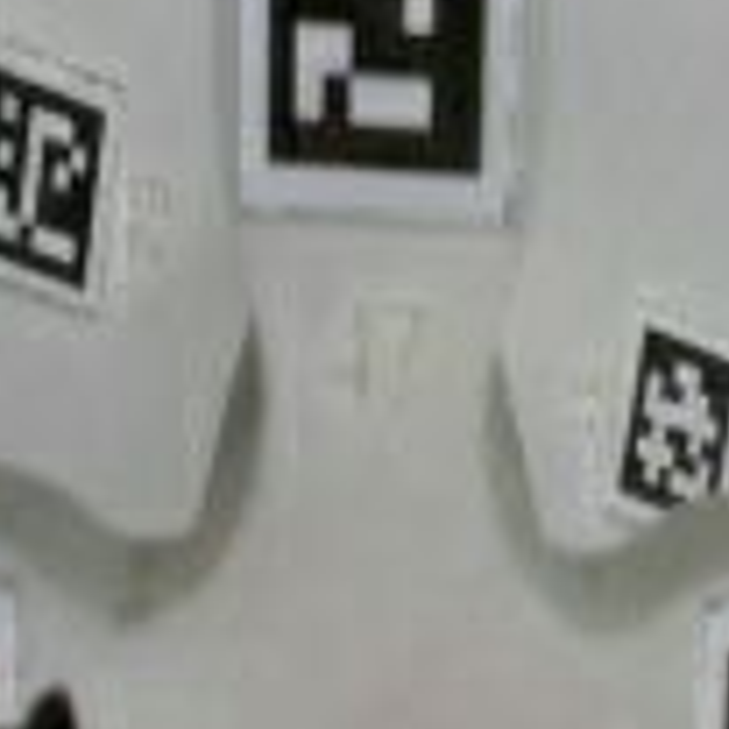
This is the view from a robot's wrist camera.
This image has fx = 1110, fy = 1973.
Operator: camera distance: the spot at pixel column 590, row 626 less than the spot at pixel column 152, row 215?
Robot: yes
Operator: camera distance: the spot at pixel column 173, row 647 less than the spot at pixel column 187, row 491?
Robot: yes
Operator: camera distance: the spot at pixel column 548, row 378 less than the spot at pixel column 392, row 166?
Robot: no
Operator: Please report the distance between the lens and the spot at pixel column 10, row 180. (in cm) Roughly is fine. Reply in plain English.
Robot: Estimated at 21 cm.
